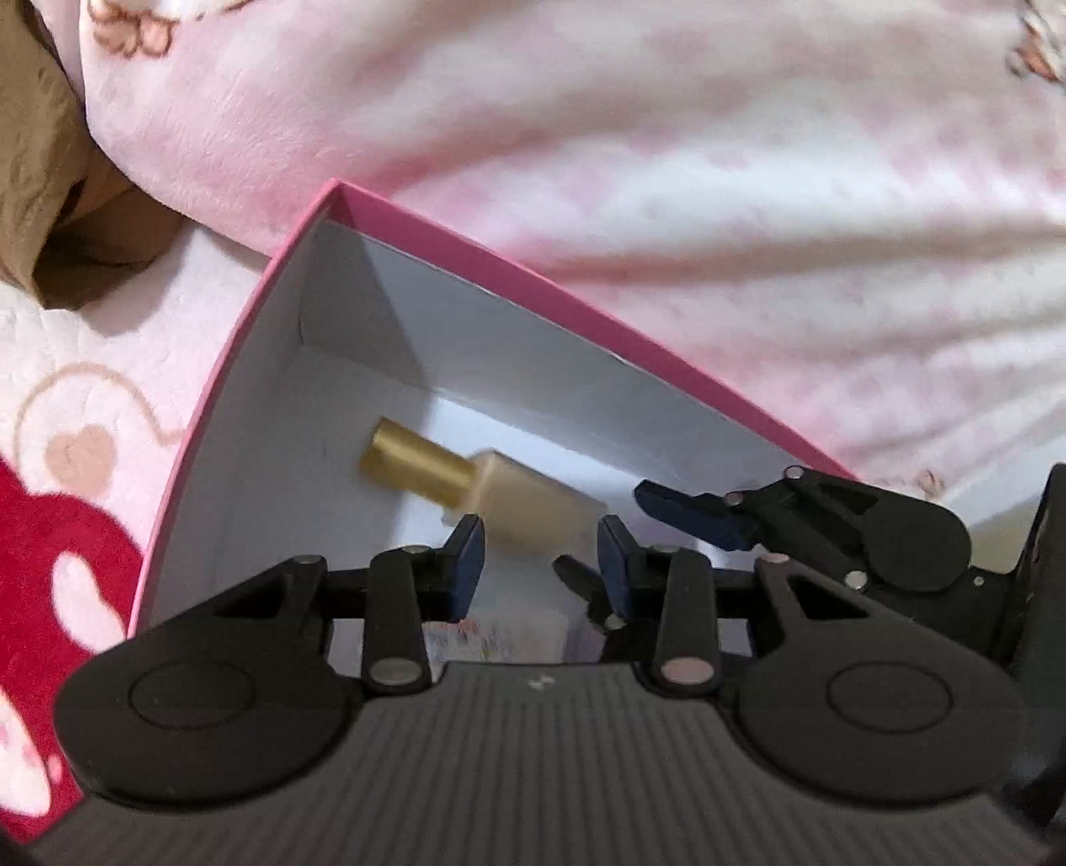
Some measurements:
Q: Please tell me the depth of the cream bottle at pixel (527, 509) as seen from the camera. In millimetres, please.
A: Depth: 201 millimetres.
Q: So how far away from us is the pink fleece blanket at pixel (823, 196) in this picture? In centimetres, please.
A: It's about 13.8 centimetres away.
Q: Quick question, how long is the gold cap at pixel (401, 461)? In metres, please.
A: 0.043 metres end to end.
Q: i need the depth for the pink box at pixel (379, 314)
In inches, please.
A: Depth: 6.5 inches.
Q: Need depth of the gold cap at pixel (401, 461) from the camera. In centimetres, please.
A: Around 18.7 centimetres.
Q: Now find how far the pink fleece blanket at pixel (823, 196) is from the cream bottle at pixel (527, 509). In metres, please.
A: They're about 0.164 metres apart.
